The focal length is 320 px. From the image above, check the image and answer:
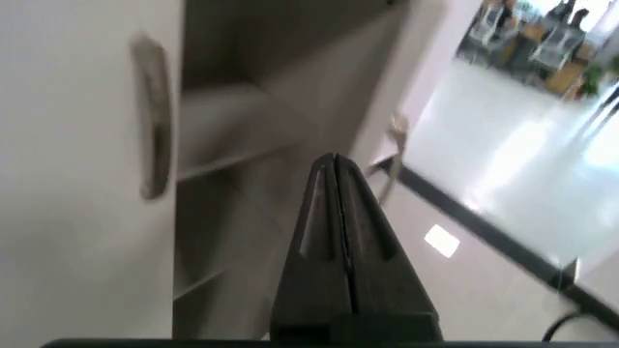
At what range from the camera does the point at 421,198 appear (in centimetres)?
148.3

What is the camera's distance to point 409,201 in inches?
56.93
